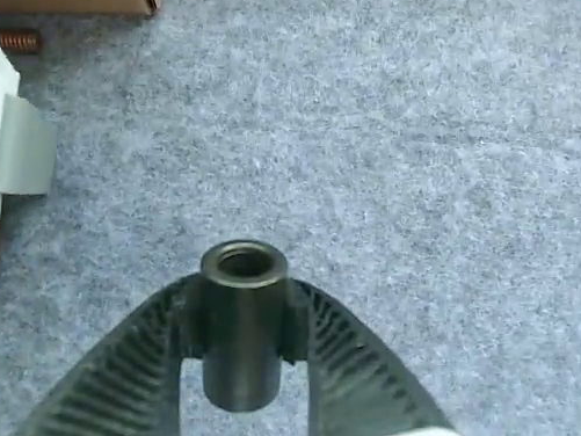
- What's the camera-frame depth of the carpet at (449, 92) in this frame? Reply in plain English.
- 19.8 centimeters.
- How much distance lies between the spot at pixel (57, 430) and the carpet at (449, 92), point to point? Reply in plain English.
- Roughly 17.1 centimeters in a straight line.
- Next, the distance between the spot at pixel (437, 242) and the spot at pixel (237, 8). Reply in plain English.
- The distance is about 11.5 centimeters.
